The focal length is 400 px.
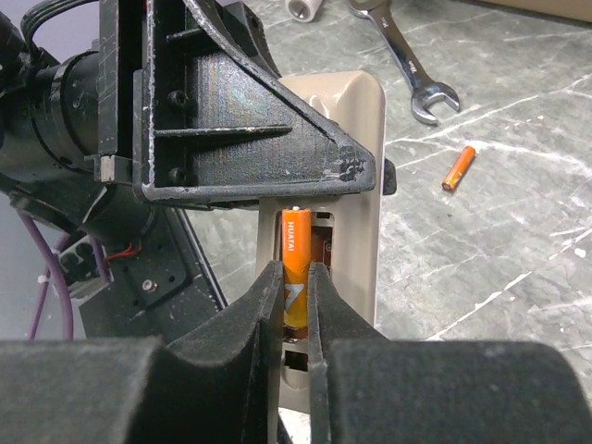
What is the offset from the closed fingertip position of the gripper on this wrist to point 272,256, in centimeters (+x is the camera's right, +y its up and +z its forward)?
(-1.0, 0.5, 0.7)

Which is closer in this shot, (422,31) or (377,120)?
(377,120)

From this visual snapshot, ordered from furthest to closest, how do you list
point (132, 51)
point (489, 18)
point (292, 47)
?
point (292, 47) > point (489, 18) > point (132, 51)

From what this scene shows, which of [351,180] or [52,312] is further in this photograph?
[52,312]

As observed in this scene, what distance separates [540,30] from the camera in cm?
38.2

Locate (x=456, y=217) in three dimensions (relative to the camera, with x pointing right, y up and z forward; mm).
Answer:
(133, 3, 327)

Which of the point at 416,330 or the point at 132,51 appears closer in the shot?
the point at 132,51

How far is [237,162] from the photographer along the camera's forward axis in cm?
15.1

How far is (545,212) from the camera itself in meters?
0.31

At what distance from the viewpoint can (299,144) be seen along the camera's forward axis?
0.14 metres

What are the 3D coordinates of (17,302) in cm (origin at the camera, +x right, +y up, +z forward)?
(-29.5, -8.5, 43.4)

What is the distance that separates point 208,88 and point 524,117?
0.31 meters

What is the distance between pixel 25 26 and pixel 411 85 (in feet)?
1.06

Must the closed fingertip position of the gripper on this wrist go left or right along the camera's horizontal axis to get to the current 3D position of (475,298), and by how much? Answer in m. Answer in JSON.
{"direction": "right", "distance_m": 0.135}

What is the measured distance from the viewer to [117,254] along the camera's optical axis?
1.327ft

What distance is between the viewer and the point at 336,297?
105 millimetres

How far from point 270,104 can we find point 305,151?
0.074ft

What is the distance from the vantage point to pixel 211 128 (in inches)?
5.80

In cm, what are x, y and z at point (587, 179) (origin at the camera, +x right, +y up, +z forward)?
(23.2, 3.3, 30.7)

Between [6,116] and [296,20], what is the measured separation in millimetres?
390

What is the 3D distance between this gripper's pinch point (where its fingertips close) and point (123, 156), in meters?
0.08

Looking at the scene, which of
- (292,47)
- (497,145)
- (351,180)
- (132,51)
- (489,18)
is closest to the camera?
(351,180)

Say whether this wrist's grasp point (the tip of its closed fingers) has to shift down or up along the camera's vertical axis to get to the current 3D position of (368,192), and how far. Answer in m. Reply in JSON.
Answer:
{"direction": "up", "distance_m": 0.029}

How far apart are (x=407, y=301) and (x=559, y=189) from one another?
15.2 cm

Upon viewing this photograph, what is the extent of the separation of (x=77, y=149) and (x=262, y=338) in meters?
0.15

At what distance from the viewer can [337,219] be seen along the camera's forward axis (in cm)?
14.7

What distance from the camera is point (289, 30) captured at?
1.630 feet
